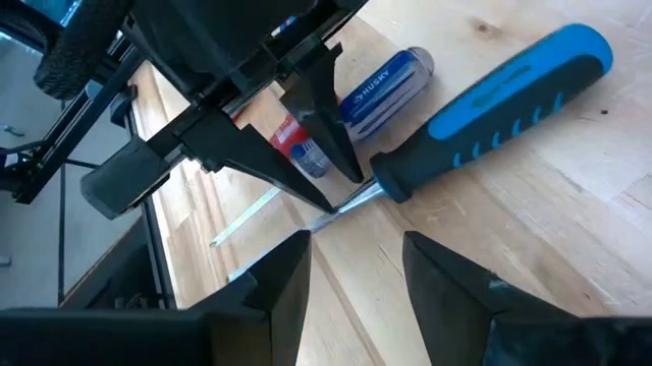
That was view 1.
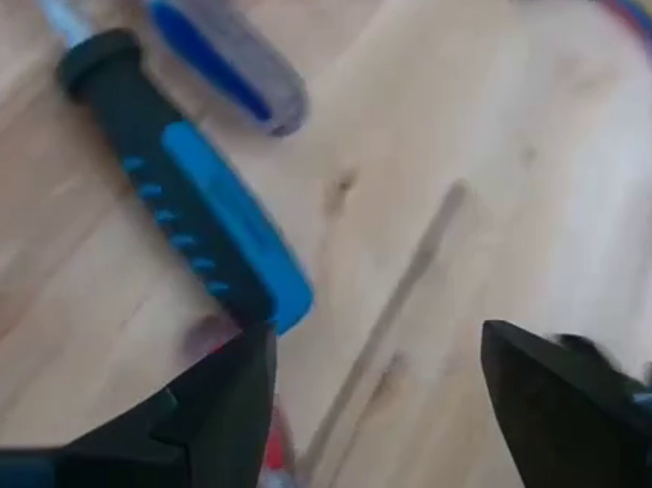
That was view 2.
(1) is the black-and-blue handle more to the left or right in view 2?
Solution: left
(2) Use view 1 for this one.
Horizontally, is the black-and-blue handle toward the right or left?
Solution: right
